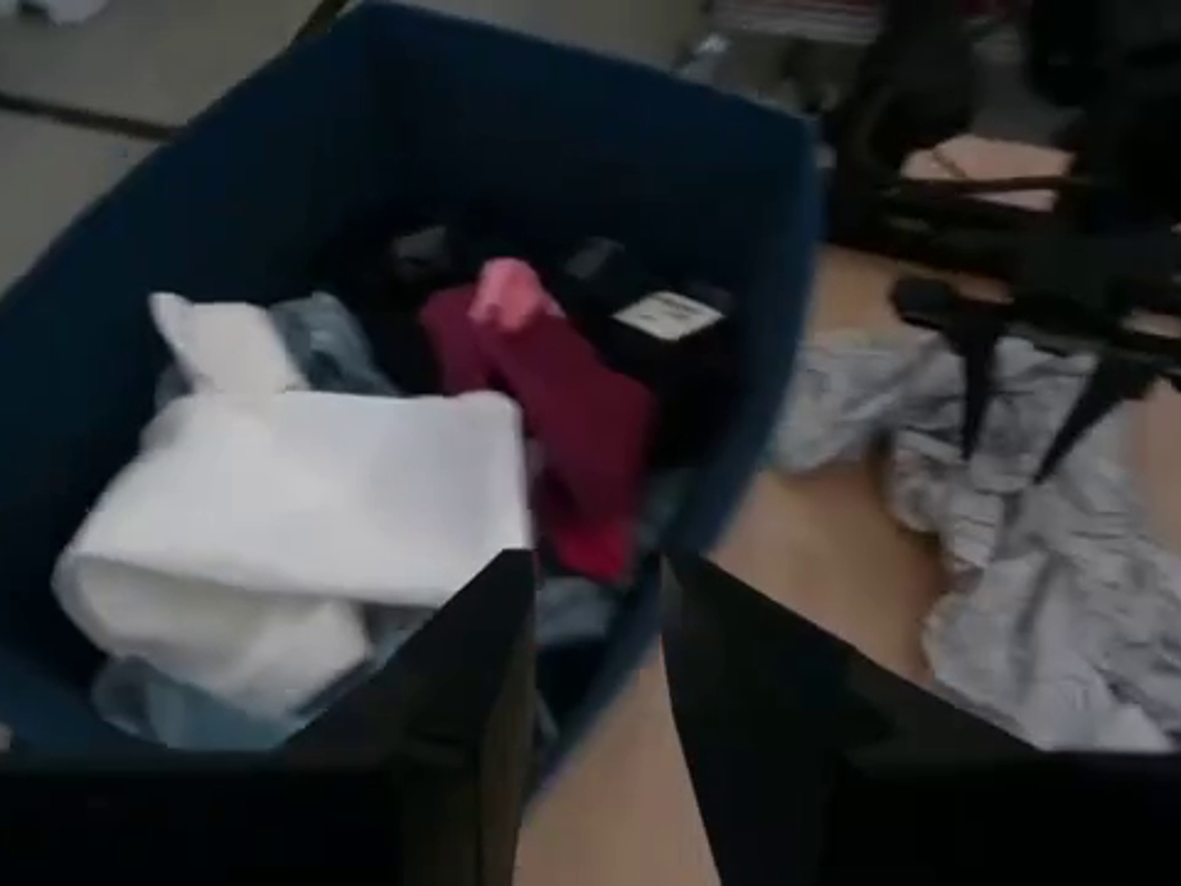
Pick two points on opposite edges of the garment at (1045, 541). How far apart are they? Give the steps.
Real size: about 17.5 cm
Opposite edges: (926, 648), (1125, 472)
Apparent size = sqrt((1125 - 926)^2 + (648 - 472)^2) = 266 px
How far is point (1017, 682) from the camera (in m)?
0.452
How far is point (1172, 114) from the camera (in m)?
0.398
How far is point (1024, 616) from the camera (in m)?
0.466
